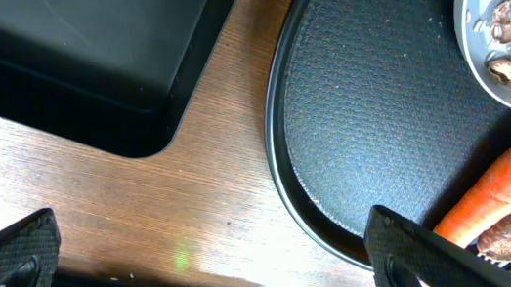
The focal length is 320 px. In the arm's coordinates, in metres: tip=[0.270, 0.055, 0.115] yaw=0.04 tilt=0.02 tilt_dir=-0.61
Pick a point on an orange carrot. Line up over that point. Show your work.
Orange carrot: at (494, 198)
Spot straight below the gripper: (211, 77)
Gap right in the image ≈ 0.211 m
Gap up in the image ≈ -0.087 m
Image right, in the arm's axes = (cos(yaw), sin(yaw)) = (cos(0.04), sin(0.04)) = (0.999, 0.040)
Image up, in the arm's axes = (-sin(yaw), cos(yaw)) = (-0.040, 0.999)
Move = gap right * image right + gap up * image up = 0.211 * (0.999, 0.040) + (-0.087) * (-0.040, 0.999) = (0.214, -0.078) m
New position = tip + move = (0.270, 0.055) + (0.214, -0.078) = (0.484, -0.023) m
Length of the move = sqrt(0.214^2 + (-0.078)^2) = 0.228 m
Lined up before moving (within 0.02 m)? 0.228 >= 0.02, so no
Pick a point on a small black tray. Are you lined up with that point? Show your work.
Small black tray: at (63, 24)
Spot straight below the gripper: (211, 77)
Gap right in the image ≈ -0.088 m
Gap up in the image ≈ 0.035 m
Image right, in the arm's axes = (cos(yaw), sin(yaw)) = (cos(0.04), sin(0.04)) = (0.999, 0.040)
Image up, in the arm's axes = (-sin(yaw), cos(yaw)) = (-0.040, 0.999)
Move = gap right * image right + gap up * image up = -0.088 * (0.999, 0.040) + 0.035 * (-0.040, 0.999) = (-0.089, 0.031) m
New position = tip + move = (0.270, 0.055) + (-0.089, 0.031) = (0.181, 0.086) m
Length of the move = sqrt((-0.089)^2 + 0.031^2) = 0.094 m
Lined up (within 0.02 m)? 0.094 >= 0.02, so no
